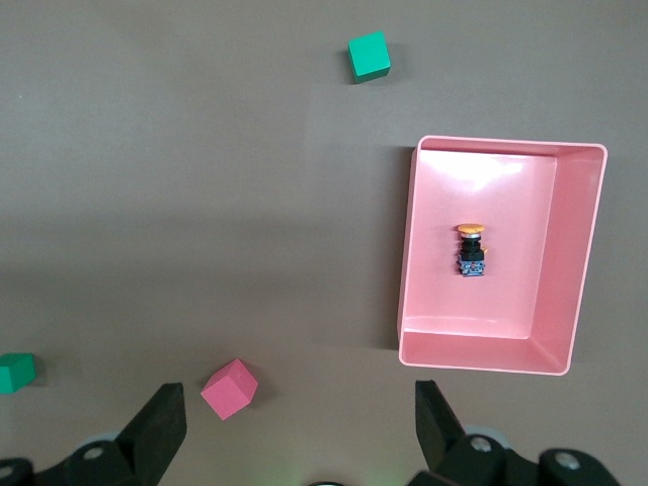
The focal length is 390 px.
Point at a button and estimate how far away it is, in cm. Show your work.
Location: (470, 249)
Edge pixels: (470, 223), (472, 275)
Size in pixels = √((472 − 470)² + (275 − 223)²) = 52 px
Real size ≈ 8.0 cm
Distance from the camera = focal length × real size ÷ size in pixels = 390 × 8.0 ÷ 52 = 60.0 cm
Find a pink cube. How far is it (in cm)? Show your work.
Location: (230, 390)
Edge pixels: (216, 371), (244, 406)
Size in pixels = √((244 − 216)² + (406 − 371)²) = 45 px
Real size ≈ 7.5 cm
Distance from the camera = focal length × real size ÷ size in pixels = 390 × 7.5 ÷ 45 = 65.0 cm
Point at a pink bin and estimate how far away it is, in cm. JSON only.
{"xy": [497, 349], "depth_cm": 60.8}
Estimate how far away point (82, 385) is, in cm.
70.9
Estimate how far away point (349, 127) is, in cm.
60.2
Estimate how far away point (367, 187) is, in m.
0.617
